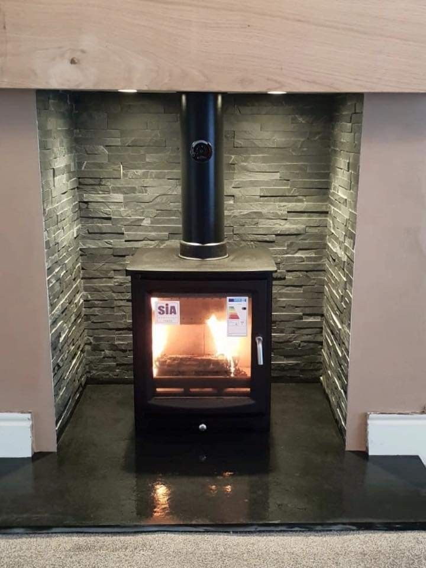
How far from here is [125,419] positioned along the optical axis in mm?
2746

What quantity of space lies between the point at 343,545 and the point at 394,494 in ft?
1.10

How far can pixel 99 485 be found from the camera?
7.34 feet

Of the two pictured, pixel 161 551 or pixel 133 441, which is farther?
pixel 133 441

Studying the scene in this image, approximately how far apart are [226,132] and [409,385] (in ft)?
4.52

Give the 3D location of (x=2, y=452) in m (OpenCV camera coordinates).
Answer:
(-0.84, 0.67, 2.43)

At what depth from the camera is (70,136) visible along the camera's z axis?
276cm

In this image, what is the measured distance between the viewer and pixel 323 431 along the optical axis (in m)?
2.65

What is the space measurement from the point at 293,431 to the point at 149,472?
68 centimetres

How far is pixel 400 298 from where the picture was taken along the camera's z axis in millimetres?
2373

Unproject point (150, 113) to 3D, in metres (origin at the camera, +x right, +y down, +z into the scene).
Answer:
(-0.29, -0.78, 2.81)

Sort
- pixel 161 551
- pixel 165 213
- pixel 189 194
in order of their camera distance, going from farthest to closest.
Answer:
1. pixel 165 213
2. pixel 189 194
3. pixel 161 551

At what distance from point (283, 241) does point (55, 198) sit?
1101mm

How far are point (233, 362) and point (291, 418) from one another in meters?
0.44

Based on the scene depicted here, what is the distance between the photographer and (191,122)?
238 cm

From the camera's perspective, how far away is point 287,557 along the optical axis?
6.25ft

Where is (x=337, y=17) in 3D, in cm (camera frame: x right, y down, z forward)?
(42, -89, 205)

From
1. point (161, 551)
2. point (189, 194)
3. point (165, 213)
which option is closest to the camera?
point (161, 551)

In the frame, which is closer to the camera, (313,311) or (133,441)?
(133,441)

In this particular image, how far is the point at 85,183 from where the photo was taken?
289 cm

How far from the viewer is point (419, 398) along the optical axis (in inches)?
95.9

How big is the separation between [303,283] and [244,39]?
1311mm

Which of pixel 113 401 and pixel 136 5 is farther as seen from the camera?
pixel 113 401
